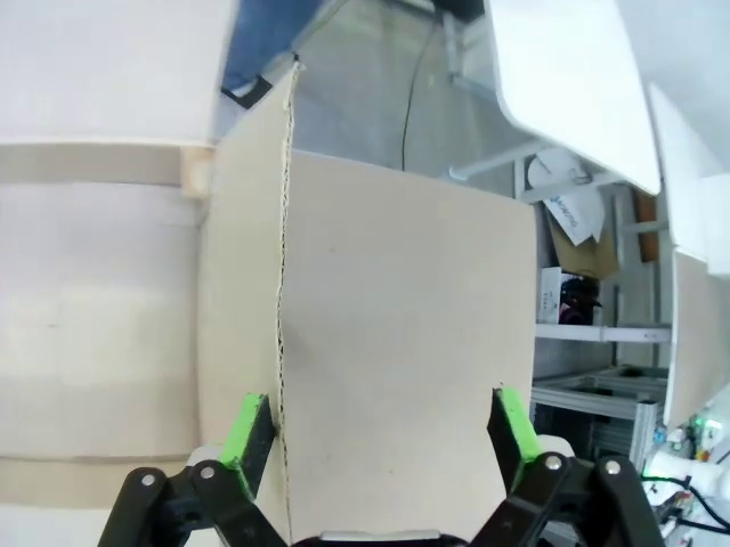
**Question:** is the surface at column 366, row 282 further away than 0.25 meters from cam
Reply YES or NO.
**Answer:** YES

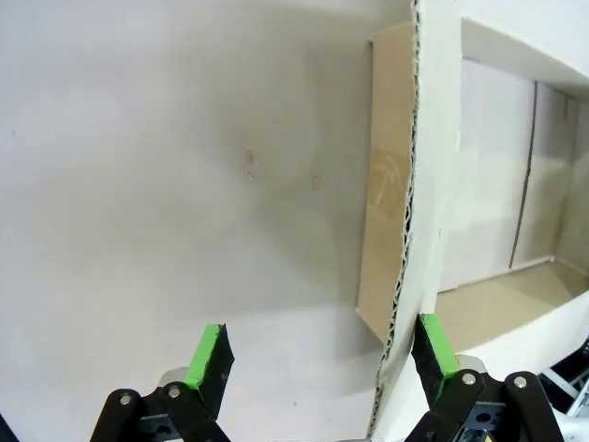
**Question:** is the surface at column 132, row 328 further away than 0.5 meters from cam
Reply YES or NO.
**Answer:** NO

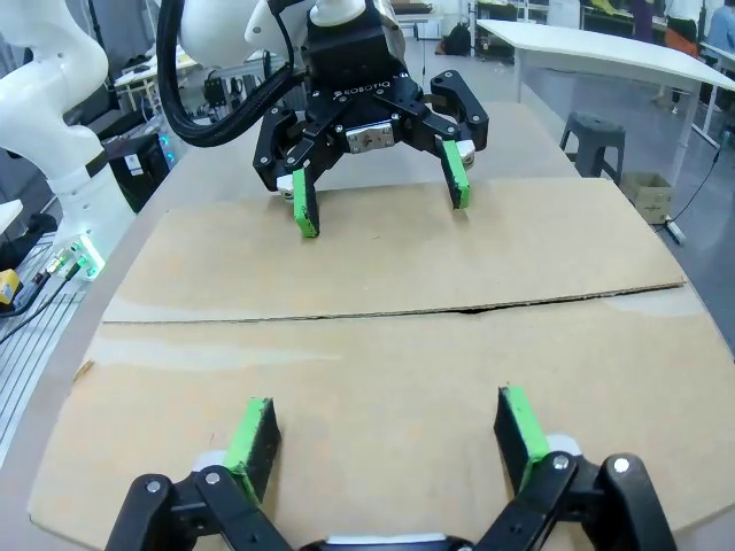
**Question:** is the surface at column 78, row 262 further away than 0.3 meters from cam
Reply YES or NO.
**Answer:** YES

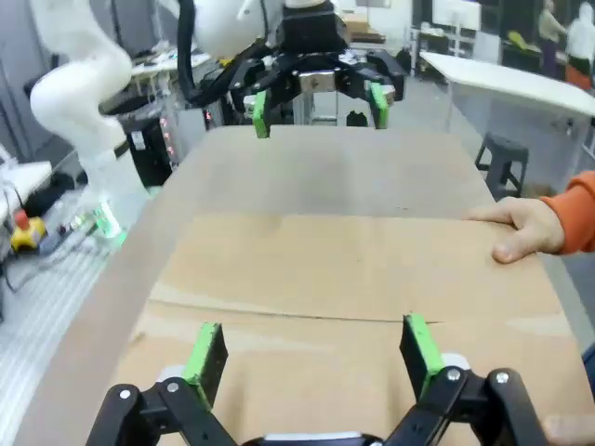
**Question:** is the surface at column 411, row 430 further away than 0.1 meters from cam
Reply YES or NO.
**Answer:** NO

